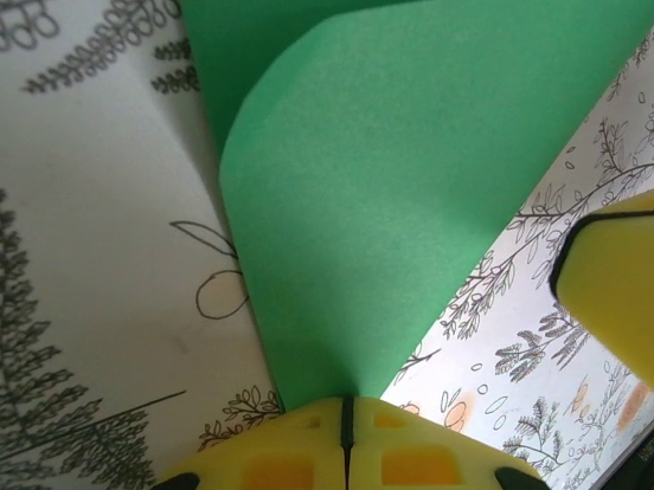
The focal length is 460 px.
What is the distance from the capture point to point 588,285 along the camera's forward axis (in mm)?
72

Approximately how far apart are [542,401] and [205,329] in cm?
14.6

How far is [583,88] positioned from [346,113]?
71 millimetres

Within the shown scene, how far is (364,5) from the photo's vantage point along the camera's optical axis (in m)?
0.065

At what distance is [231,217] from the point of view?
0.063m

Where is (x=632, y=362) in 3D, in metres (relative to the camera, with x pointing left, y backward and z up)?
(-0.045, -0.066, -0.017)

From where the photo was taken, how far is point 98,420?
6.2 cm

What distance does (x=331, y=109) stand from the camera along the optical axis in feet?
0.219

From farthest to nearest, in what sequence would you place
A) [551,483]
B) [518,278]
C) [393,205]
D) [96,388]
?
[551,483]
[518,278]
[393,205]
[96,388]

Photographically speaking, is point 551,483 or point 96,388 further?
point 551,483

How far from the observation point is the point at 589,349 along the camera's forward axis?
18.1 cm

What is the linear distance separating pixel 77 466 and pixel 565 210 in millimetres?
124

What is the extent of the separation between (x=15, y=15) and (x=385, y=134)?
0.162ft

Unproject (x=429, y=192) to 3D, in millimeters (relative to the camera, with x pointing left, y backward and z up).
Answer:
(-19, -86, 10)

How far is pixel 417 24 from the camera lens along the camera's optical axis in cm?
7.0

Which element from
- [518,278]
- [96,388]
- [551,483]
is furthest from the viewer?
[551,483]

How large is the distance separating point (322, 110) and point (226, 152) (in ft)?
0.051

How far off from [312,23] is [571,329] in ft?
0.474

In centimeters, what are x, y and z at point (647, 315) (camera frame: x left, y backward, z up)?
(-4.6, -6.5, -1.0)

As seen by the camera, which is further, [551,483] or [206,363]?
[551,483]

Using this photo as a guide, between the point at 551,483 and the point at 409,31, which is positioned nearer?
the point at 409,31

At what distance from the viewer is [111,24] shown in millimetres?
48

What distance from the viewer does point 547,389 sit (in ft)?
0.545
